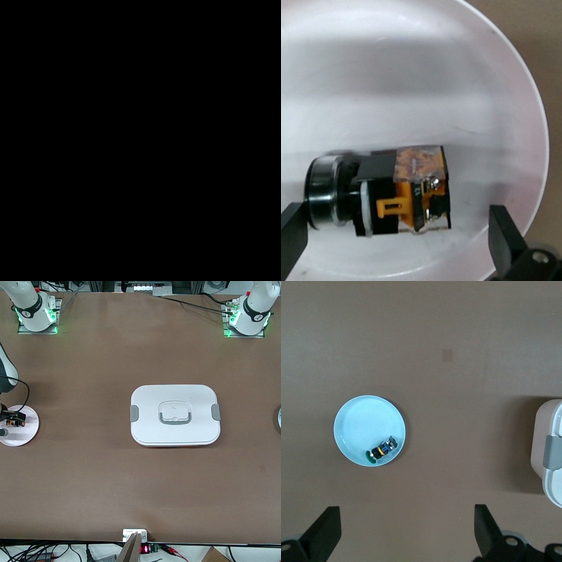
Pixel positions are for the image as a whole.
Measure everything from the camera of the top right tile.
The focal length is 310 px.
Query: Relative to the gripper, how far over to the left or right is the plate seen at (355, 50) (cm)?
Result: left: 2.3 centimetres
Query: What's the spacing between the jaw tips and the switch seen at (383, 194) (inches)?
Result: about 1.2 inches
